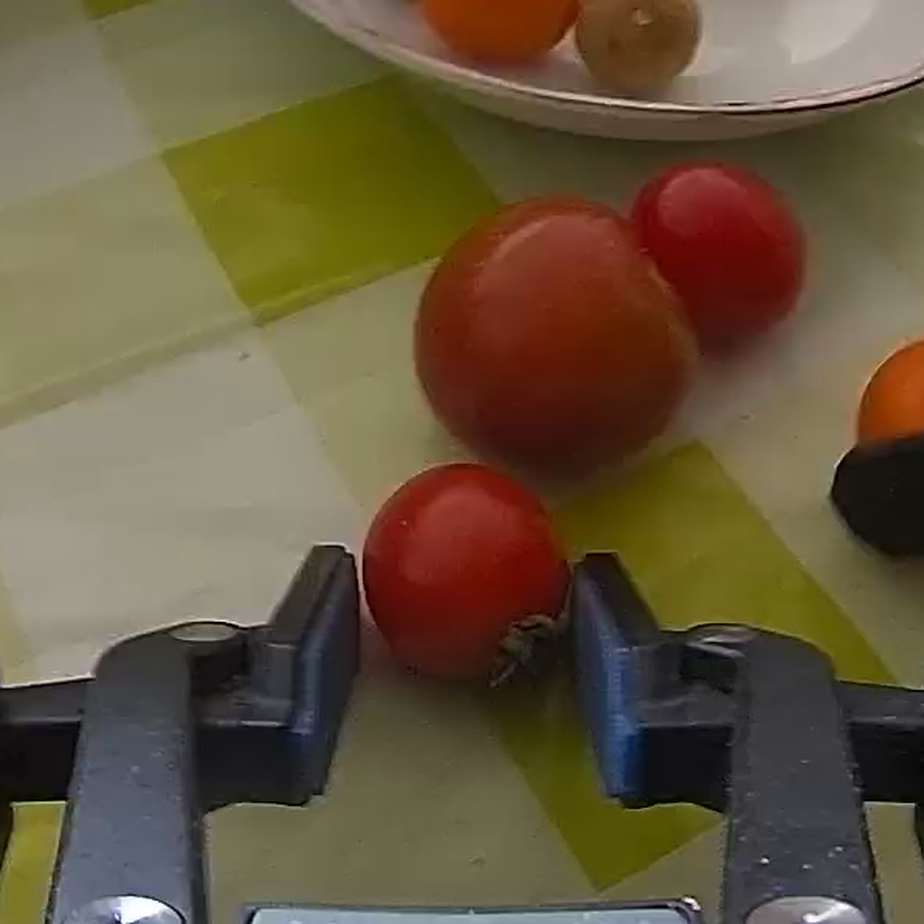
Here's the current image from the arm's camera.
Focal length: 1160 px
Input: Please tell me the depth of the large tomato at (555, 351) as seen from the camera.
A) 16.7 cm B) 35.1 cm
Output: A)
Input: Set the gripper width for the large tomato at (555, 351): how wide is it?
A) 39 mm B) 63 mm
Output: A)
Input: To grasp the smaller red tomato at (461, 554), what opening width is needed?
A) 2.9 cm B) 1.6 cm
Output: A)
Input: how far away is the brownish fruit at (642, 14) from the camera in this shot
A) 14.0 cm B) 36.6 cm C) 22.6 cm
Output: C)
